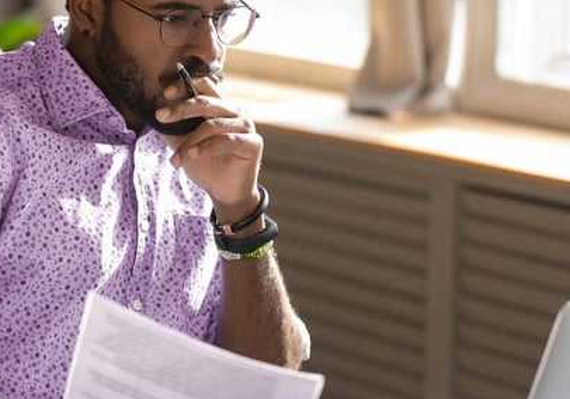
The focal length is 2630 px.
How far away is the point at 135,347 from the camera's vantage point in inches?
86.4

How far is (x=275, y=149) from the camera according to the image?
19.5 ft

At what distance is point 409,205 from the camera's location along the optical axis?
554 cm

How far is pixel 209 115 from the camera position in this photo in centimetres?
307

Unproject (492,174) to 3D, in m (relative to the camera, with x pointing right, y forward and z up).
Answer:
(0.41, 5.24, 0.05)

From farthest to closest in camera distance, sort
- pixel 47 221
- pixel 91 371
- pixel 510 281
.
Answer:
1. pixel 510 281
2. pixel 47 221
3. pixel 91 371

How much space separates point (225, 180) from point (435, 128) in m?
2.68

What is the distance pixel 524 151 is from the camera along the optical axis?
17.9 feet

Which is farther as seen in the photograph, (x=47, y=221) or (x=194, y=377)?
(x=47, y=221)

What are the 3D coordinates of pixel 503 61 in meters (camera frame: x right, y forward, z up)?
(0.50, 5.99, 0.31)

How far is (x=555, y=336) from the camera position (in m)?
2.36

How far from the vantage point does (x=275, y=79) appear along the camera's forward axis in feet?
22.4

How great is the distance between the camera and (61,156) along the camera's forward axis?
319 centimetres

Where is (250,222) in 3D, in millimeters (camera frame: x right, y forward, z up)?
(-43, 3277, -29)

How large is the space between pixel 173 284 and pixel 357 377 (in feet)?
8.09

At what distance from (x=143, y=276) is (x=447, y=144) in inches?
91.3

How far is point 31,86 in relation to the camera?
3226 millimetres

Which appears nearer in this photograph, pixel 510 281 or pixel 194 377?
pixel 194 377

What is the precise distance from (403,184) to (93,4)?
2361mm

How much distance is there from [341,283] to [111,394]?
141 inches

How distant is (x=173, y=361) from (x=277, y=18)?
478cm

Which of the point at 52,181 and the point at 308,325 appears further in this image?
the point at 308,325

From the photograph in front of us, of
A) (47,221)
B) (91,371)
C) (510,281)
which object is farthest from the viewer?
(510,281)
